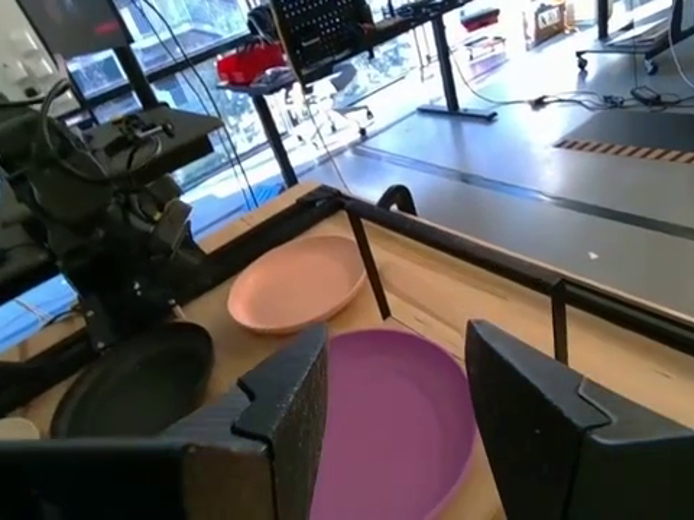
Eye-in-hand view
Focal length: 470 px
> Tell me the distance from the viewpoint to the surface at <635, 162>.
I'd say 238.2 cm.
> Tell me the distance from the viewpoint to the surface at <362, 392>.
I'd say 39.6 cm.
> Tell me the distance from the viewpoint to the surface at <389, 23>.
I'd say 274.8 cm.
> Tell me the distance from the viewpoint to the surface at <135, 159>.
I'd say 95.4 cm.
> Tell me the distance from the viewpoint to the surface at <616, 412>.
I'd say 6.4 cm.
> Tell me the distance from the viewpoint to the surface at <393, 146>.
I'd say 349.6 cm.
